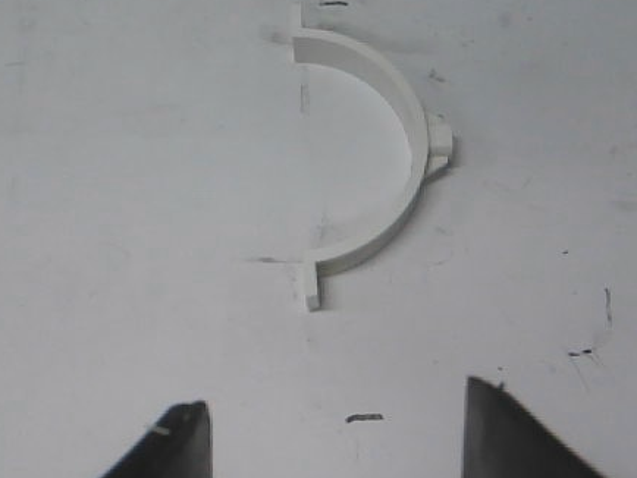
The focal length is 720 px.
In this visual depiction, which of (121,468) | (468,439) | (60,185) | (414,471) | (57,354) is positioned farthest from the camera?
(60,185)

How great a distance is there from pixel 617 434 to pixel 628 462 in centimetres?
1.2

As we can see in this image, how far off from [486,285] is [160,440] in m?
0.25

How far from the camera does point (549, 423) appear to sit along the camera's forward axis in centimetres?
30.1

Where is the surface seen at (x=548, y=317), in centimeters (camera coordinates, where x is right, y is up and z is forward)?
(10.2, -3.5, 31.9)

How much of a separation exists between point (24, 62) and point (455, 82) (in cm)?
21.8

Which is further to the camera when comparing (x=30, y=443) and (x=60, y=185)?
(x=60, y=185)

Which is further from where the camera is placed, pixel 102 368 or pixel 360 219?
pixel 360 219

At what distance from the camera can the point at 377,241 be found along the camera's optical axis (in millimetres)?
323

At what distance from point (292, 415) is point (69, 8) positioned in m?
0.24

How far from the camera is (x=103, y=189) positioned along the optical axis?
0.35 meters

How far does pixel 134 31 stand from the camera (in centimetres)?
37.9

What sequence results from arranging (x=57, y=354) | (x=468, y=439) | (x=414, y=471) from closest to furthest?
1. (x=468, y=439)
2. (x=414, y=471)
3. (x=57, y=354)

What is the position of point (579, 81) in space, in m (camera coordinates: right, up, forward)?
(0.131, 0.079, 0.364)

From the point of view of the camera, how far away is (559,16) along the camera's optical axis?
1.243 ft

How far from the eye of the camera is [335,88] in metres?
0.37

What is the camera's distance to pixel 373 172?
34.8 centimetres

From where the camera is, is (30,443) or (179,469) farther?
(30,443)

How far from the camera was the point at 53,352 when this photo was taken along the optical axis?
317 mm

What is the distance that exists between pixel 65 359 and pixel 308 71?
7.15 inches

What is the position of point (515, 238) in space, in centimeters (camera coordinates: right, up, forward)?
(9.1, 0.0, 33.3)

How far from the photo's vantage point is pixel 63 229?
1.109ft

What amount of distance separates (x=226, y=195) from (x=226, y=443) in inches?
4.51
